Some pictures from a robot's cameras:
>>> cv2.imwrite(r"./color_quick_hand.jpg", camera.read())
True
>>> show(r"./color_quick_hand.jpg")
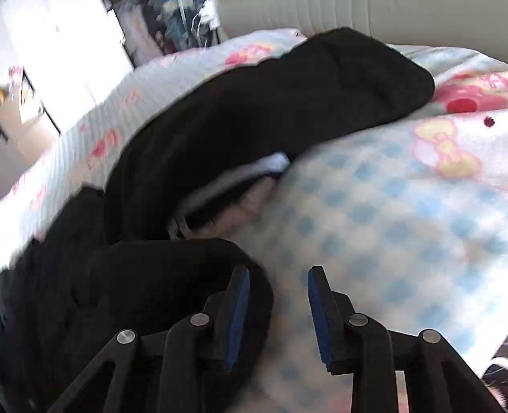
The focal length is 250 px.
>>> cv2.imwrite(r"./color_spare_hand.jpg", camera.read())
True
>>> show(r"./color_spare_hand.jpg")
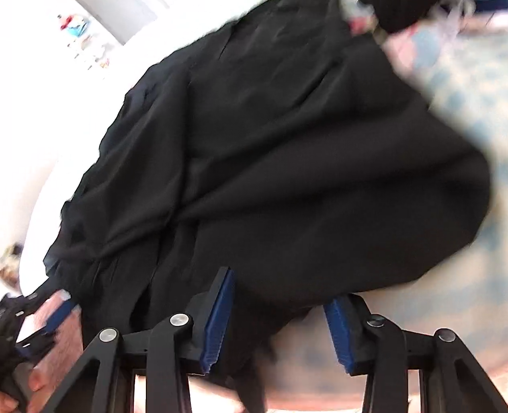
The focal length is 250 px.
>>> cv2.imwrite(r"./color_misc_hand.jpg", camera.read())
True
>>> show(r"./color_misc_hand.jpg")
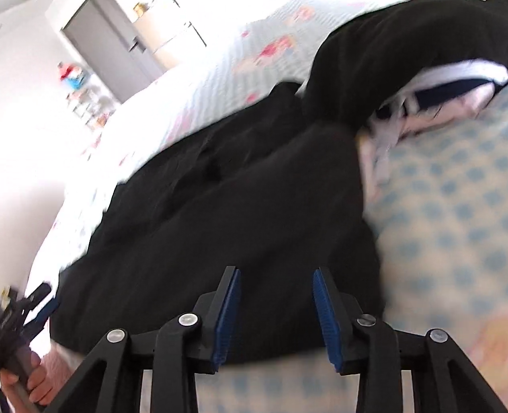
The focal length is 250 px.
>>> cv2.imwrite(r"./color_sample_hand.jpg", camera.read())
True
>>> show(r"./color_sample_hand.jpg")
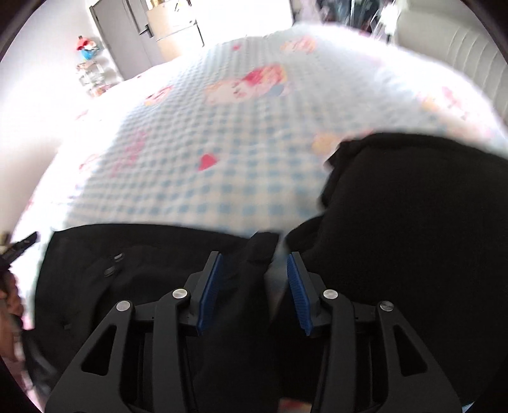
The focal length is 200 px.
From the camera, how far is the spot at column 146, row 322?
Somewhere near 59 mm.
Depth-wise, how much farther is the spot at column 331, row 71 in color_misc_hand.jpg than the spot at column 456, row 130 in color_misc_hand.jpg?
Around 58 mm, I think.
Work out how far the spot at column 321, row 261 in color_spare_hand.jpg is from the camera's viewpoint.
It's about 104 mm away.
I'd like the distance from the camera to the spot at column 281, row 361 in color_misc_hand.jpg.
About 155 mm.
